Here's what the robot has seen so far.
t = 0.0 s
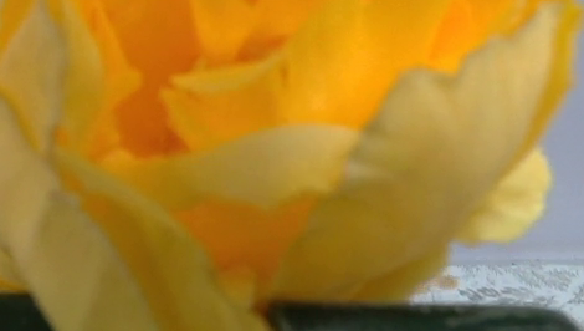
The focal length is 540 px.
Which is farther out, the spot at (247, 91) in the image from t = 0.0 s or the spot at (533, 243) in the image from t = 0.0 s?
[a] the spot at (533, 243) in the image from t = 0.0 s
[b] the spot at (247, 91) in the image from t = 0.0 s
[a]

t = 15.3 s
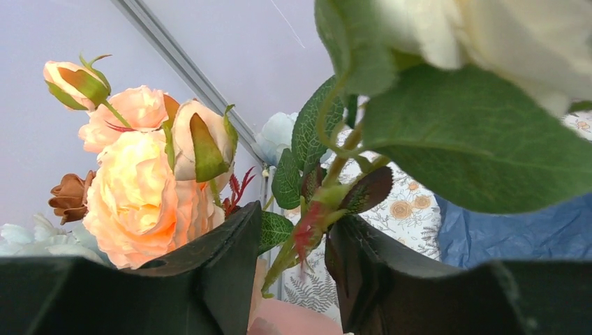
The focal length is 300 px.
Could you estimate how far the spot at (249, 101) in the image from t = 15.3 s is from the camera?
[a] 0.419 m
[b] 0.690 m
[b]

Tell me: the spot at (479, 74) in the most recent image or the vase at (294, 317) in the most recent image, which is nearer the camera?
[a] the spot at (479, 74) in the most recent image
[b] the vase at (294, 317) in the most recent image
[a]

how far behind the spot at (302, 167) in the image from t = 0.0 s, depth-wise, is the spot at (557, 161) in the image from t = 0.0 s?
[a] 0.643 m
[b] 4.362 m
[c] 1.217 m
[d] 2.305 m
[a]

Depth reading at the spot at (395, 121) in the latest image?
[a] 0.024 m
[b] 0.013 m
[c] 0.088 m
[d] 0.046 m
[c]

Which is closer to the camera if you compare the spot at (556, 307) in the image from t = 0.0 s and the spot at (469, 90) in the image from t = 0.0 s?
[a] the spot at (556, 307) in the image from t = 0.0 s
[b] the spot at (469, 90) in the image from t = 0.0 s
[b]

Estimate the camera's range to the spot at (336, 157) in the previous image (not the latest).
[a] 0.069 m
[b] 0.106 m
[a]

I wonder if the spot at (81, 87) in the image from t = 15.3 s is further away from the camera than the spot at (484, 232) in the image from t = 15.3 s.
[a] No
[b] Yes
[a]

